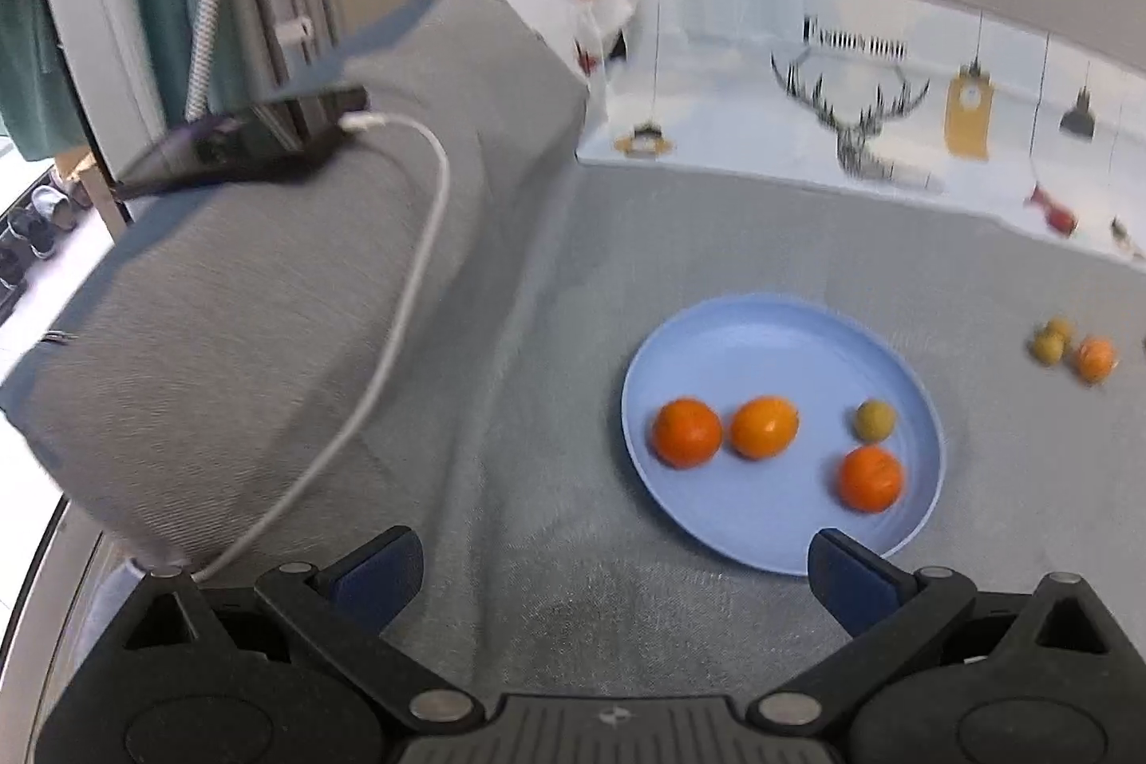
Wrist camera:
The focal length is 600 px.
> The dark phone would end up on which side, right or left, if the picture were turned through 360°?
left
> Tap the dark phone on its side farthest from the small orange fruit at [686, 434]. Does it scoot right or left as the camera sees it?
right
